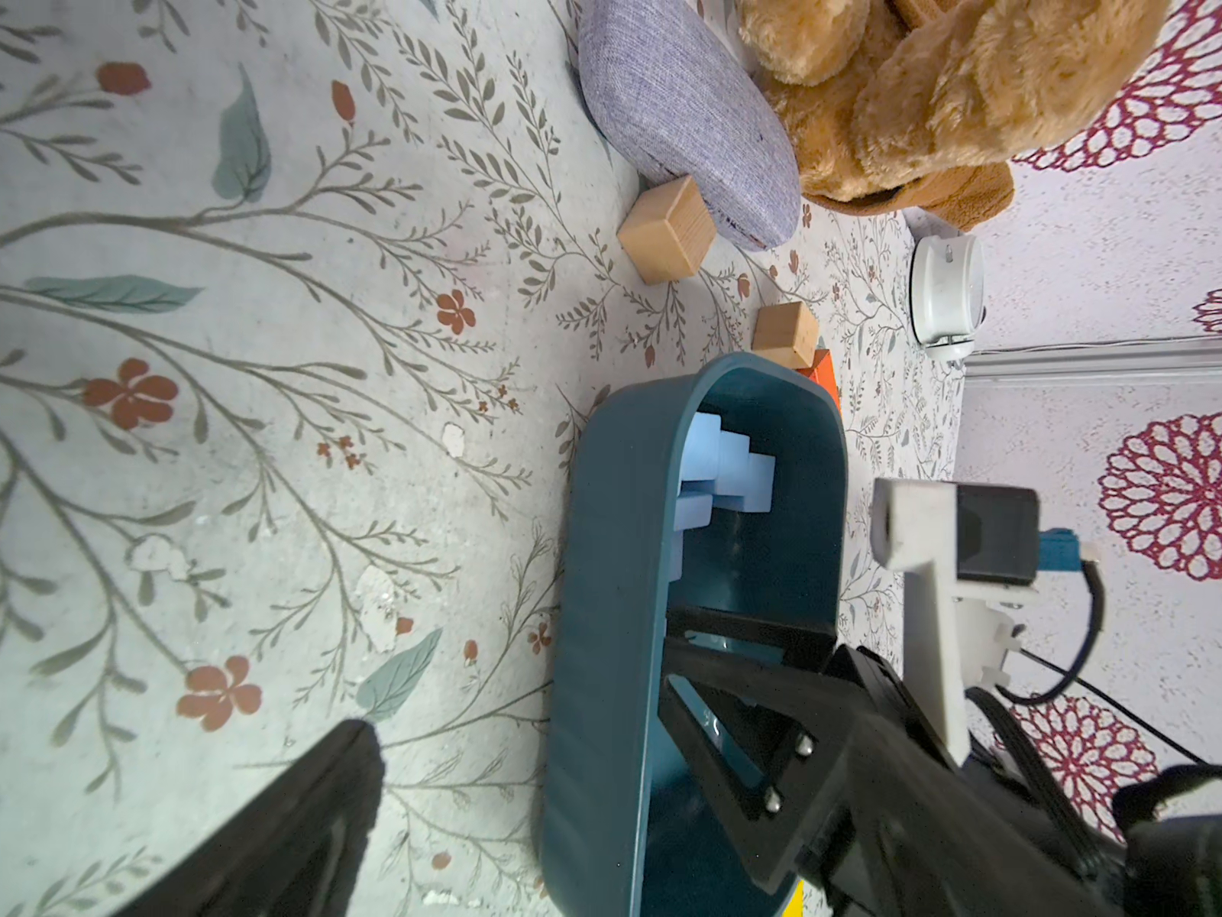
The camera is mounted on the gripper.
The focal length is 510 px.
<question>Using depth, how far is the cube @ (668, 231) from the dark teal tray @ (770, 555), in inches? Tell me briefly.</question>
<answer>Going straight from the cube @ (668, 231) to the dark teal tray @ (770, 555) covers 7in.</answer>
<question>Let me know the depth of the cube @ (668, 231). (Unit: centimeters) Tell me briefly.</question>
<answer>In camera coordinates, the cube @ (668, 231) has a depth of 22cm.</answer>
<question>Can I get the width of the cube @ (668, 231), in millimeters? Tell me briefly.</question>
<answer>The true width of the cube @ (668, 231) is 41mm.</answer>
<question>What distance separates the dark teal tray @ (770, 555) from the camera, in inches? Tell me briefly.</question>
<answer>Along the camera's viewing axis, the dark teal tray @ (770, 555) is 12in out.</answer>
